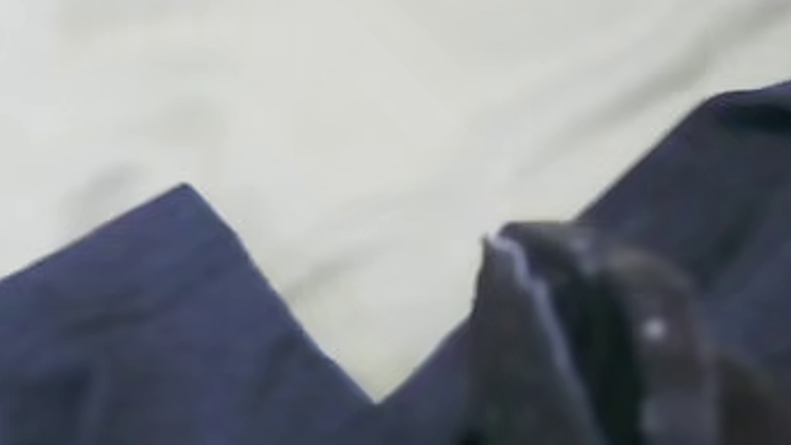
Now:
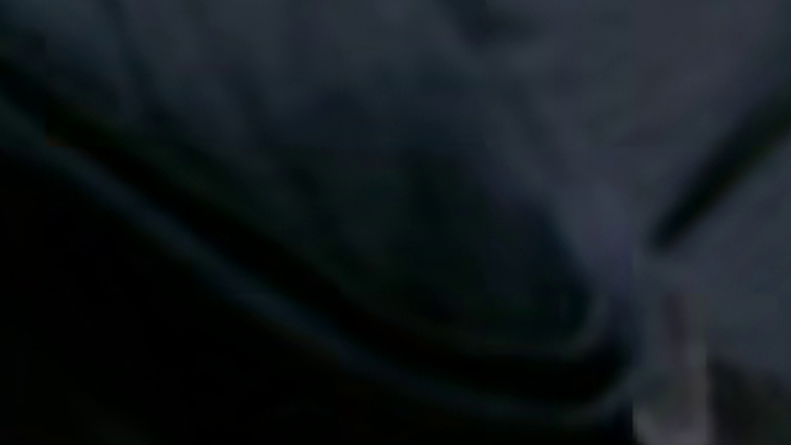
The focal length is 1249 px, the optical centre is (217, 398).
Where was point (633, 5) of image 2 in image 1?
out of view
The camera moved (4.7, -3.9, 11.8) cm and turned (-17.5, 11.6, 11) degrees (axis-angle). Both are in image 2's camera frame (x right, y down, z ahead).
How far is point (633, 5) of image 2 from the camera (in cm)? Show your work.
Same point in image 1: out of view, so can't triangulate
Estimated depth ~ 13.1 cm
